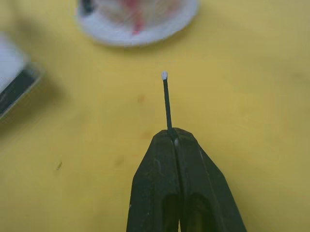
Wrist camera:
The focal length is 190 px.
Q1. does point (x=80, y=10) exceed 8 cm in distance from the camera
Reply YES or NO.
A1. YES

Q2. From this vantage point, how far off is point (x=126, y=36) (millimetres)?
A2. About 165 mm

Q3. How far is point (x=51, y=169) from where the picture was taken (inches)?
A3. About 5 in

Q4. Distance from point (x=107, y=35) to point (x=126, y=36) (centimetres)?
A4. About 2 cm

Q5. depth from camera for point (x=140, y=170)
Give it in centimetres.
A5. About 7 cm

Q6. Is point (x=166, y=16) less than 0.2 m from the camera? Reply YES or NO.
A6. YES

